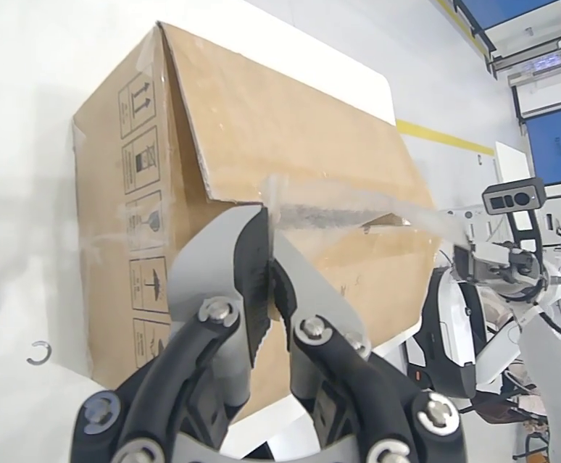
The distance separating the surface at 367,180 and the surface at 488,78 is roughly five hundred fifty-three centimetres.
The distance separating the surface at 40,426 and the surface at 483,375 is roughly two hundred seventeen centimetres.
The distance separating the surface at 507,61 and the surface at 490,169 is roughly one hundred eighty-six centimetres.
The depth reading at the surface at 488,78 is four hundred sixty-eight centimetres.
